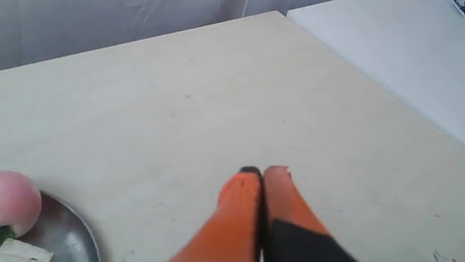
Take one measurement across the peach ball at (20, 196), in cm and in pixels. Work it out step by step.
Real span ~ 6.6 cm
Opposite edges: (20, 174), (20, 235)
Apparent span = 235 - 174 = 61 px
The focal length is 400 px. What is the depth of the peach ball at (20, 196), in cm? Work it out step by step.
Depth = focal length * real span / apparent span = 400 * 6.6 / 61 = 43.3 cm
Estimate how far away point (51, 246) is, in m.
0.47
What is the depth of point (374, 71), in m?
1.01
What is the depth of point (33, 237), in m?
0.47
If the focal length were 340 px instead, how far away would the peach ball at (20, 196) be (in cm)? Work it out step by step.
Depth = focal length * real span / apparent span = 340 * 6.6 / 61 = 36.8 cm
